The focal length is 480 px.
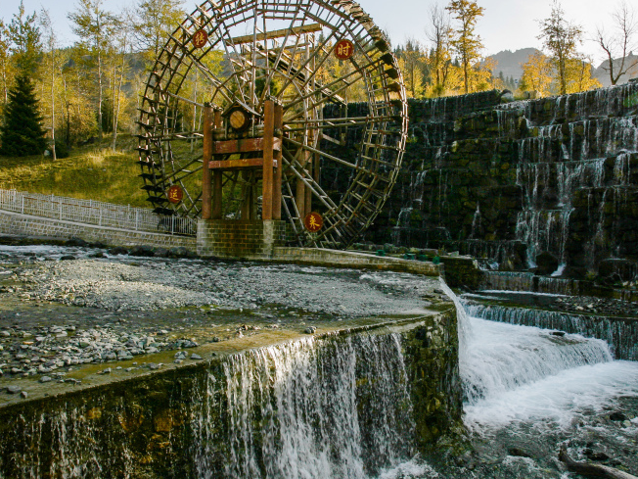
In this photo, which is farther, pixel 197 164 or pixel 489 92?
pixel 197 164

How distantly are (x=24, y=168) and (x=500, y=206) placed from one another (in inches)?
1043

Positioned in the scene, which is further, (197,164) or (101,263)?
(197,164)

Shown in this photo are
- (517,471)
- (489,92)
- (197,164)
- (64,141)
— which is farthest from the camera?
(64,141)

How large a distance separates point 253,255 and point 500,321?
7.63 m

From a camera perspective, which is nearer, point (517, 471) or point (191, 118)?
point (517, 471)

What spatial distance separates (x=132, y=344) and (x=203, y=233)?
11190 mm

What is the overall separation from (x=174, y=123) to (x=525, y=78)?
27.9 meters

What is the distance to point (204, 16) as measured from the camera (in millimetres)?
17912

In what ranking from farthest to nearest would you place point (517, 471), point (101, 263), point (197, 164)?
point (197, 164) > point (101, 263) > point (517, 471)

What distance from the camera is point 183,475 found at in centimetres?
384

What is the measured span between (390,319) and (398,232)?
13.7 m

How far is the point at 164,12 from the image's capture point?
100 feet

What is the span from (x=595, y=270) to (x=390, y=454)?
11.3 metres

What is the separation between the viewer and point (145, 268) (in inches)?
469

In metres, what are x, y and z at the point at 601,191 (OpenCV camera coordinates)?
(8.85, -1.50, 14.10)

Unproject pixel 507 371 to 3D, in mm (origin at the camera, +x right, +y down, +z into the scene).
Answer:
(3158, 2207, 7681)

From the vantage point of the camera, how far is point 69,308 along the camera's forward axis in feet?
22.6

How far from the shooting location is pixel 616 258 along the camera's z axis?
13483 millimetres

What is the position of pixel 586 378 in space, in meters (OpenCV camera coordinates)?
(4.75, 2.46, 8.01)

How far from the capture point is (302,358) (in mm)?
4883

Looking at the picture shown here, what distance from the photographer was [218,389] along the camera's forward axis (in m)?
4.15

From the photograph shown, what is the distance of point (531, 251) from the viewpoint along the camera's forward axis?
15.0 meters
